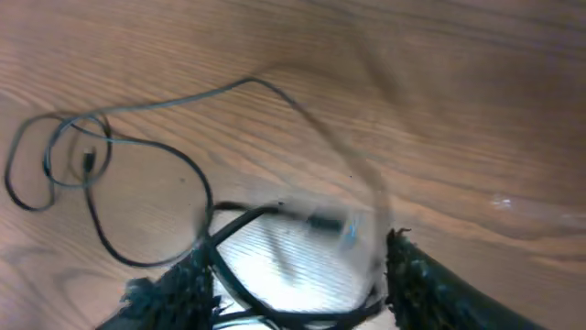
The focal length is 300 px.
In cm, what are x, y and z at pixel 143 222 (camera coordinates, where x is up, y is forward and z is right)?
(-7.5, 37.6, -18.7)

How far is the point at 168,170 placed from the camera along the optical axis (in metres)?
0.37

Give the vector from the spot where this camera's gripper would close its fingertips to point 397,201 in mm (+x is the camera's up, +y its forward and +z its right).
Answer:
(-4, 210, 111)

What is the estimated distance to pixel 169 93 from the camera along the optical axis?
0.38 meters

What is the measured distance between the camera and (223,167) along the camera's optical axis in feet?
1.16

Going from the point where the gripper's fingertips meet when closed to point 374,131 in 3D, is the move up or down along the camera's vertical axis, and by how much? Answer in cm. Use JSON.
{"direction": "up", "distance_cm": 6.9}

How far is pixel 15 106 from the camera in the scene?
1.455 feet

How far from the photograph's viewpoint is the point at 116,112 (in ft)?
1.30

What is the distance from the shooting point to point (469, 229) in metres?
0.29

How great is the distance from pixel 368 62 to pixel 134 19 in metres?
0.32

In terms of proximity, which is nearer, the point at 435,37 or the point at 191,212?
the point at 435,37

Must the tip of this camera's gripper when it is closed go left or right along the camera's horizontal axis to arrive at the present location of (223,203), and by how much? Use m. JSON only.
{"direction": "left", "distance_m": 0.078}

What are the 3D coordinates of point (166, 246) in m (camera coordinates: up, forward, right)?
(-0.102, 0.367, -0.154)

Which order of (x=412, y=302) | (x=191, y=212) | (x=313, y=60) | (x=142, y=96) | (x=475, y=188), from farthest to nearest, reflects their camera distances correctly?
(x=142, y=96), (x=191, y=212), (x=313, y=60), (x=475, y=188), (x=412, y=302)

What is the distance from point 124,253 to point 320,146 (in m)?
0.29

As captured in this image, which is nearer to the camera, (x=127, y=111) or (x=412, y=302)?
(x=412, y=302)

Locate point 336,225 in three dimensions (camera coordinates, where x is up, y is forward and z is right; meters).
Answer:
(-0.066, 0.318, 0.050)

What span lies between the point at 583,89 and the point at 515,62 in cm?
6.1

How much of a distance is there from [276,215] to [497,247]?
0.22 m

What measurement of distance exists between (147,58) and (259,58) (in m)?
0.16

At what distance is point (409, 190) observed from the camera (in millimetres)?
303

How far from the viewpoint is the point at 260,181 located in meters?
0.34

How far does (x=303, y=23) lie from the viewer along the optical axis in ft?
1.12

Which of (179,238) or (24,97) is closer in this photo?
(179,238)

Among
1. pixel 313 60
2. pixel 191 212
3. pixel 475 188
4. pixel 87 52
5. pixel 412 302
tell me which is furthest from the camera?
pixel 87 52

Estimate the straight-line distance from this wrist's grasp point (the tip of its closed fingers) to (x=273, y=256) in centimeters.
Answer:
24.8

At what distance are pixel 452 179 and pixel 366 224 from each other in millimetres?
96
